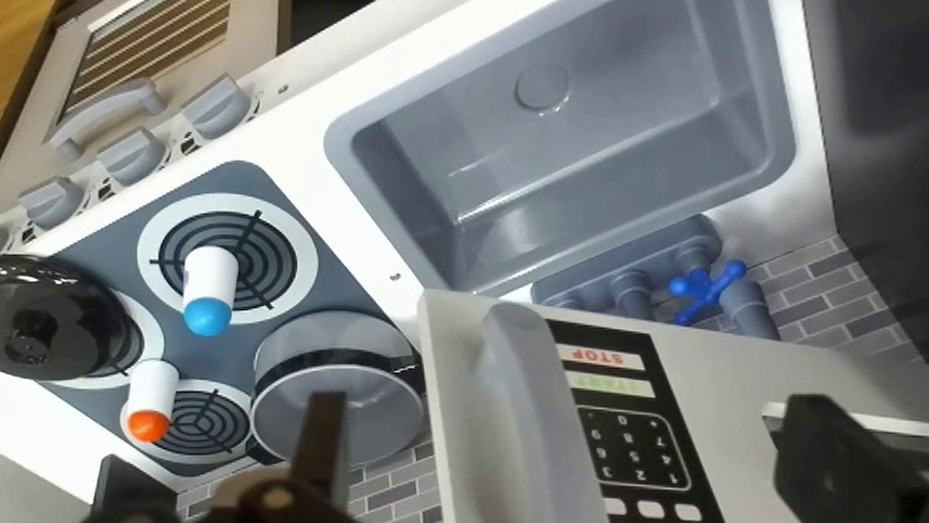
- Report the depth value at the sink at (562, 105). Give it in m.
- It's 0.546 m away.
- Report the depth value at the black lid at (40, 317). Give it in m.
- It's 0.539 m away.
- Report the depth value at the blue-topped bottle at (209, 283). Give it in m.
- It's 0.506 m away.
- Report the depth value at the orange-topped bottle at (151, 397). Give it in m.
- It's 0.582 m away.
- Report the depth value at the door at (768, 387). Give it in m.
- It's 0.302 m away.
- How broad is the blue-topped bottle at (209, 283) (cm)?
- 3.3 cm, roughly.
